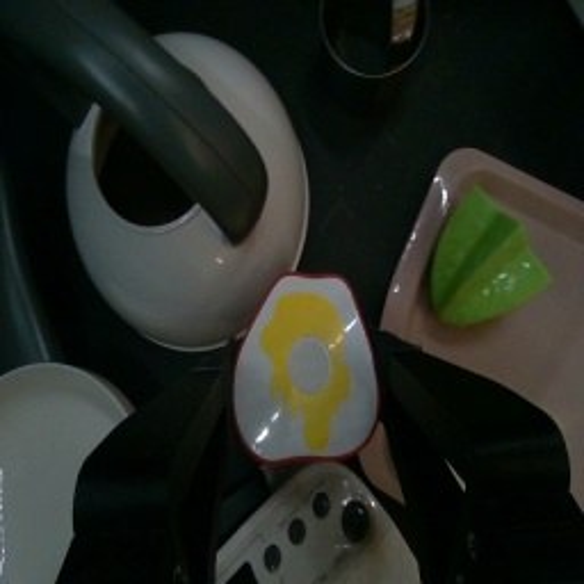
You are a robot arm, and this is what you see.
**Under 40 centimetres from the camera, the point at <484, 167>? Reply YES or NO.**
YES

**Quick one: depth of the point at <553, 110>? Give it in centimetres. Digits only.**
27.8

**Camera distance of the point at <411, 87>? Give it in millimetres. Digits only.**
285

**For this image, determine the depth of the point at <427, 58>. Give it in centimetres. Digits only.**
28.7

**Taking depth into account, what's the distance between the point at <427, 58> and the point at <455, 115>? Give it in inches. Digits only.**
1.7

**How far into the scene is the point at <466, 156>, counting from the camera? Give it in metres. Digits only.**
0.257

